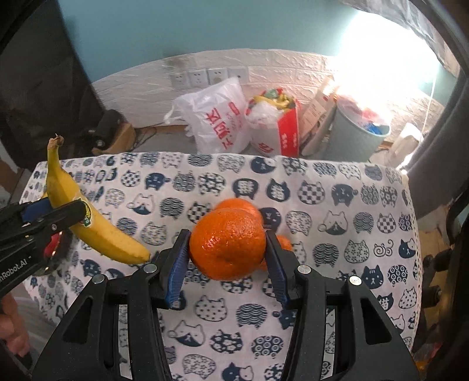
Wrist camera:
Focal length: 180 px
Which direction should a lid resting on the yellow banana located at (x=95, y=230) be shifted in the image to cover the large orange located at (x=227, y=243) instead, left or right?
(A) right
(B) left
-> A
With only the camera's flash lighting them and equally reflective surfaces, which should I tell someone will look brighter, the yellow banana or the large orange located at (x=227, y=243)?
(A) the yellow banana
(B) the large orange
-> B
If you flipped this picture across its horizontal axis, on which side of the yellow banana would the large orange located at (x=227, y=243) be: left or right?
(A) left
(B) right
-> B
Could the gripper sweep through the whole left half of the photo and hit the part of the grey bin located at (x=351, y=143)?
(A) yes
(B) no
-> B
